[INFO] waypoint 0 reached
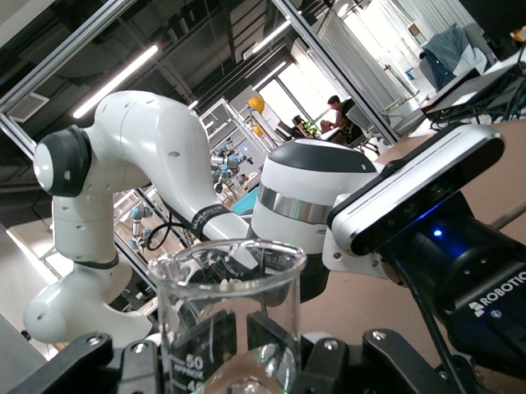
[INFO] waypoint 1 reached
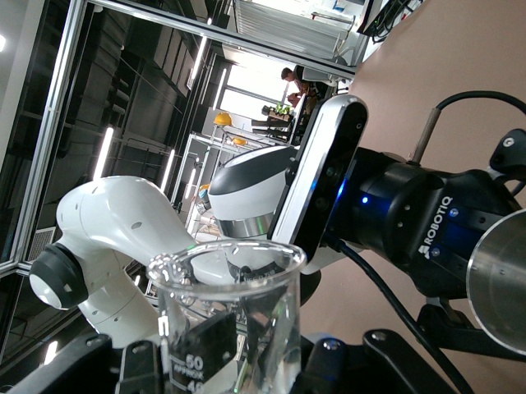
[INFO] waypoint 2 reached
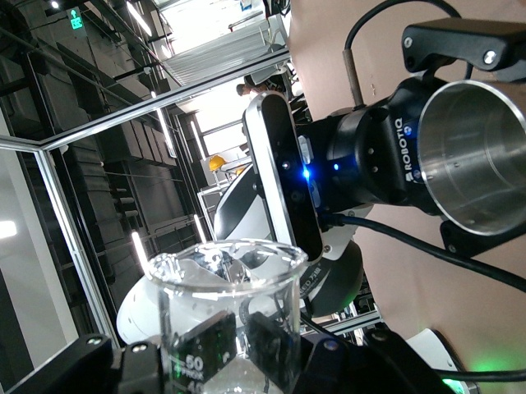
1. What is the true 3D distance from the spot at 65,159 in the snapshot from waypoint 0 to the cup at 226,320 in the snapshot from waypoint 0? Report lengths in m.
0.430 metres
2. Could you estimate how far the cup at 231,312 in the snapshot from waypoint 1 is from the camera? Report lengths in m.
0.089 metres
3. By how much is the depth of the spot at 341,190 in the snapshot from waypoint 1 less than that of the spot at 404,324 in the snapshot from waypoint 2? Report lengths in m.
0.745 metres
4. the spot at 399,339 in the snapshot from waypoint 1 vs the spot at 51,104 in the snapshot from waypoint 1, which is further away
the spot at 51,104 in the snapshot from waypoint 1
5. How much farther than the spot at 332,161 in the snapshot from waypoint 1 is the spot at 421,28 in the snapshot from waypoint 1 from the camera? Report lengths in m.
0.524 metres
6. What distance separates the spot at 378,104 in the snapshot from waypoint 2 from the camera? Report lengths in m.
0.226 metres
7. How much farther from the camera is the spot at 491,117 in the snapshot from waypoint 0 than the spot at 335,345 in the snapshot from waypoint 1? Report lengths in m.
0.740 metres
